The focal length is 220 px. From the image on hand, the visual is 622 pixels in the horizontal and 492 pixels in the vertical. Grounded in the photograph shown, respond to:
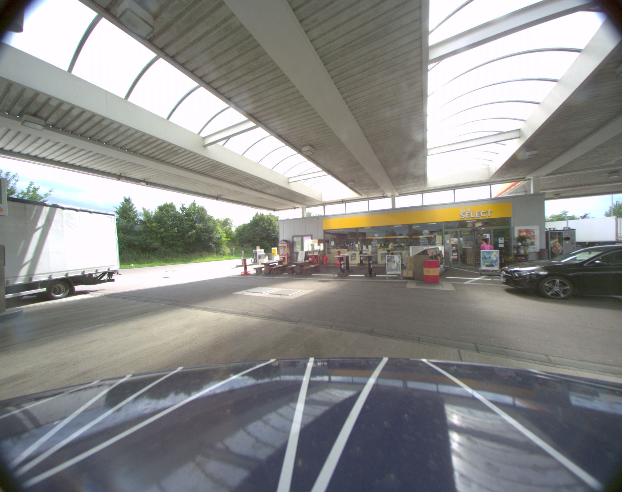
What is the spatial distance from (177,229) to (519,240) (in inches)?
1389

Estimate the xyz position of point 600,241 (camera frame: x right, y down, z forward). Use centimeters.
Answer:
(3498, -80, 2650)

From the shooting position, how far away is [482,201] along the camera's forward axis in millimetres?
12607

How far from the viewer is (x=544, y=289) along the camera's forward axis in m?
6.05

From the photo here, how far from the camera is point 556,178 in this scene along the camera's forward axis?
11.7 meters

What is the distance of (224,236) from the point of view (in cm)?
3857

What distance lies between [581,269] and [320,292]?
741 cm

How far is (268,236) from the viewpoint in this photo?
140ft

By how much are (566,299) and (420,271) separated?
164 inches

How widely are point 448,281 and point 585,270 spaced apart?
4.09 m

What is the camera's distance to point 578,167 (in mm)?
10186

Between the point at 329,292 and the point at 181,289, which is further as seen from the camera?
the point at 181,289

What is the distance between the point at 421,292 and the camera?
783cm

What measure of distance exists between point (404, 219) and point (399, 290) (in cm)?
773

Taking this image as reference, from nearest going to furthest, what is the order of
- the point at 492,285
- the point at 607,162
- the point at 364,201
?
the point at 492,285 → the point at 607,162 → the point at 364,201

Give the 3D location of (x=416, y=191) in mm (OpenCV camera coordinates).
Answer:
(6682, -3673, 14048)

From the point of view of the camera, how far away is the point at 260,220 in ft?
136

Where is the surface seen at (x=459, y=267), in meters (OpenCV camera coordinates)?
(8.94, 1.12, 13.22)

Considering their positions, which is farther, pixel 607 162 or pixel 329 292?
pixel 607 162

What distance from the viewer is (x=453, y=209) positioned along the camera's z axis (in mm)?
13291

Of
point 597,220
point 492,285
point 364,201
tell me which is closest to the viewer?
point 492,285

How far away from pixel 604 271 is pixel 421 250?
26.6 feet
